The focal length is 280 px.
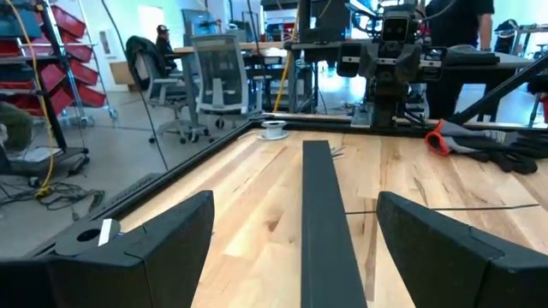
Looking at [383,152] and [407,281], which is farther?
[383,152]

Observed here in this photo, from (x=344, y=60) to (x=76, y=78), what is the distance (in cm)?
362.8

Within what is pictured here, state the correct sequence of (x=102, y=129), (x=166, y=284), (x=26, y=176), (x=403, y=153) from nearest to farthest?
(x=166, y=284) < (x=403, y=153) < (x=26, y=176) < (x=102, y=129)

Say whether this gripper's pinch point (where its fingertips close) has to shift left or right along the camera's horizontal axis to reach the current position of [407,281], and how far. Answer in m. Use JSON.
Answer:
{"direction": "right", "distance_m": 0.033}

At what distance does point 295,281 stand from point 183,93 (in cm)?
274.8

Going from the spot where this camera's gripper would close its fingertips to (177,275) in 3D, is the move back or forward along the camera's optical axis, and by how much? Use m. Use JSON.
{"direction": "back", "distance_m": 0.036}

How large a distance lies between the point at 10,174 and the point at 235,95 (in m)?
2.076

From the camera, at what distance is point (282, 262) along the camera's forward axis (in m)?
0.320

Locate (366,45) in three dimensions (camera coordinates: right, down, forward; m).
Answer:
(0.166, -0.203, 0.506)

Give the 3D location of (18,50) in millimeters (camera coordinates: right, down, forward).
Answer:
(-2431, -1003, 2590)

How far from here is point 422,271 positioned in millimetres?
81

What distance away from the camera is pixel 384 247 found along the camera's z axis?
328 mm

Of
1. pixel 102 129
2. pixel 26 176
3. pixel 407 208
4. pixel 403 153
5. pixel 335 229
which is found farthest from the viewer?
pixel 102 129

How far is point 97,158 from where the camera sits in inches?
105.81

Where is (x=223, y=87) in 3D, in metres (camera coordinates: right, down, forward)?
(-0.443, -0.582, 2.346)

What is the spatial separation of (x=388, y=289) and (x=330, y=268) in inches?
3.30

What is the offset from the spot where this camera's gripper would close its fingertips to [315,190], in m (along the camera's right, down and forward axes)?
(0.041, 0.025, 0.250)

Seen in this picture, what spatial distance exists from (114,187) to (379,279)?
2.317 m

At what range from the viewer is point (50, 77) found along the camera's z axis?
2798 mm

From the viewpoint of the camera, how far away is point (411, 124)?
0.691 metres

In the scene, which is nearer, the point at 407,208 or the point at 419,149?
the point at 407,208

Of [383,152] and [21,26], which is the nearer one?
[383,152]

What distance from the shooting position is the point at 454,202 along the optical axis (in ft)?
1.306

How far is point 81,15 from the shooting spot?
3.304m

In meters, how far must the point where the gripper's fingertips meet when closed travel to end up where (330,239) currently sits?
0.177

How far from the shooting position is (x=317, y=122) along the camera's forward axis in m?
0.758

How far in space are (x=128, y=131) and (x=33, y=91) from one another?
101.6 cm
